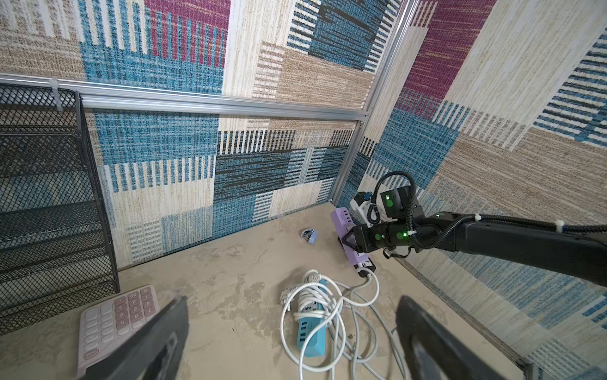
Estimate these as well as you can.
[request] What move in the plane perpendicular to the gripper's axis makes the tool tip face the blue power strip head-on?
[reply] 4.4 centimeters right and 39.6 centimeters down should do it.
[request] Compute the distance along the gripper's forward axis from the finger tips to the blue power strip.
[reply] Roughly 18.4 centimeters.
